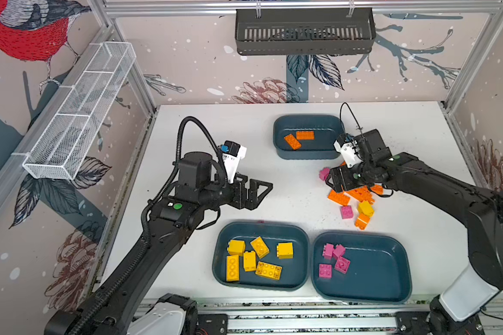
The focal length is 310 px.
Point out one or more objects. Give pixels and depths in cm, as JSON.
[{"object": "yellow small lego brick", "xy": [366, 208], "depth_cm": 93.8}, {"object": "yellow tall lego brick", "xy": [249, 257], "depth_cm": 83.5}, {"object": "yellow flat lego brick", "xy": [258, 244], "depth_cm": 87.6}, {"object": "yellow square lego brick", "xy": [284, 250], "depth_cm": 85.1}, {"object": "yellow long lego brick", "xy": [232, 261], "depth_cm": 85.1}, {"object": "black hanging wire basket", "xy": [275, 31], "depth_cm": 110.3}]
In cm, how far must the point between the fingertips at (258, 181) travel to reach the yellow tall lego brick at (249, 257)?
21.3
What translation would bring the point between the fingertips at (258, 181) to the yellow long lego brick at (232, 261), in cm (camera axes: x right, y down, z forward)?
-7.5, 22.6, 5.4
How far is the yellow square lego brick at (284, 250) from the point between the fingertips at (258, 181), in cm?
21.3
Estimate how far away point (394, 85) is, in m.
1.244
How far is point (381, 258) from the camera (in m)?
0.850
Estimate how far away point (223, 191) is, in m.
0.691
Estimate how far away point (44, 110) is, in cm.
73.1
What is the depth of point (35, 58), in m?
0.727
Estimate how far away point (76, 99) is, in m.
0.806
